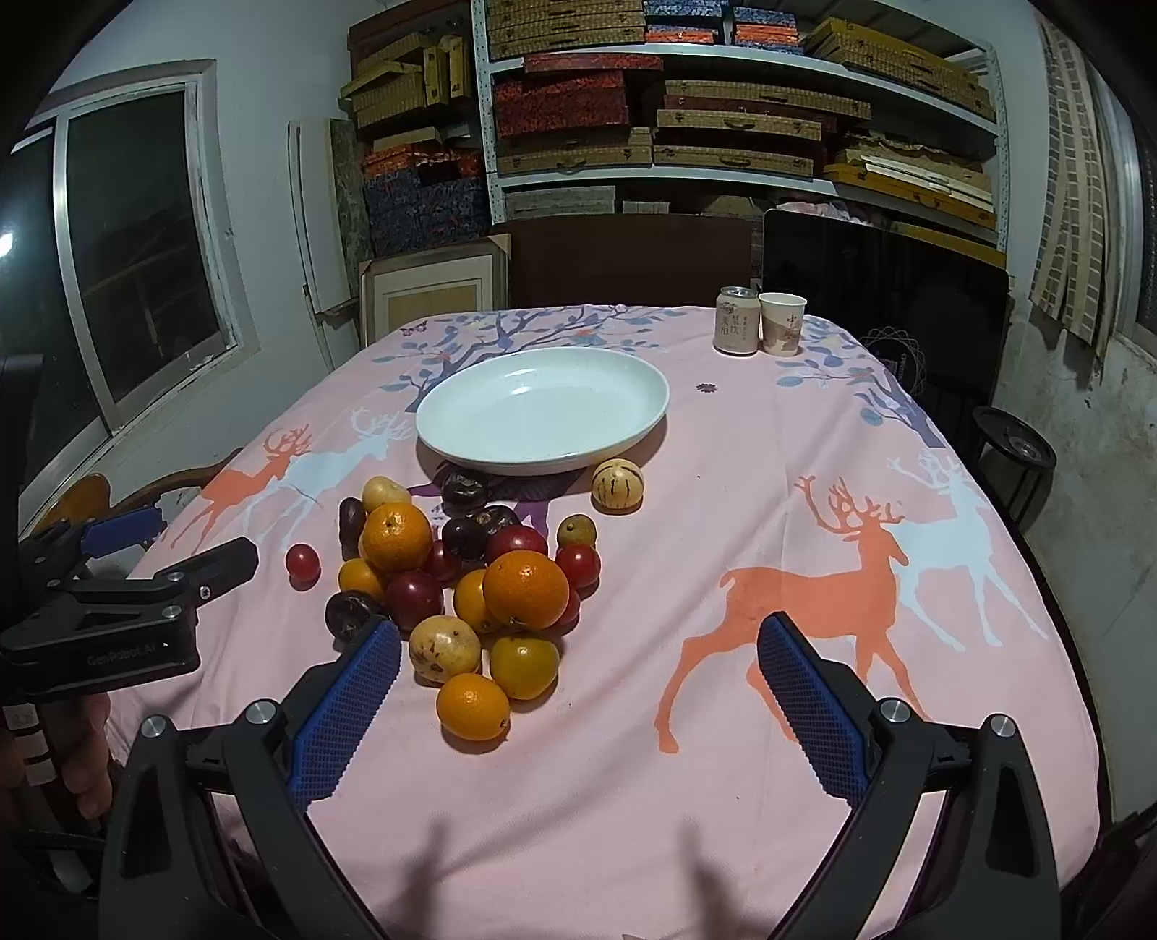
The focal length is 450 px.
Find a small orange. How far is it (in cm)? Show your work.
Position in the image: (524, 586)
Edges: (482, 583), (569, 595)
Span in pixels = √((569 - 482)² + (595 - 583)²) = 88 px
Physical span ≈ 4.5 cm
Distance from the camera = focal length × physical span / span in pixels = 450 × 4.5 / 88 = 23.0 cm
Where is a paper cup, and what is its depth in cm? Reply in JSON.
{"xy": [781, 312], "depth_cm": 54.0}
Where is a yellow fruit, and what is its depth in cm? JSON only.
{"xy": [471, 706], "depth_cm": 19.3}
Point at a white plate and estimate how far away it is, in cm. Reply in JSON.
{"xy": [552, 409], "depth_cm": 47.1}
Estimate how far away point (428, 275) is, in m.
1.44
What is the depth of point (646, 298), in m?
1.39
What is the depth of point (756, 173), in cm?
108.3
